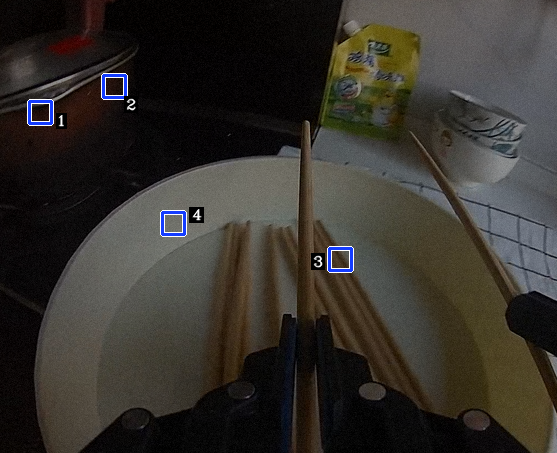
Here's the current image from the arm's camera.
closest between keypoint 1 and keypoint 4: keypoint 1
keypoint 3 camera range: 10.2 inches
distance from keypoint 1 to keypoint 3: 9.7 inches
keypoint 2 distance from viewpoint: 8.8 inches
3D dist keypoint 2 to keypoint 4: 4.7 inches
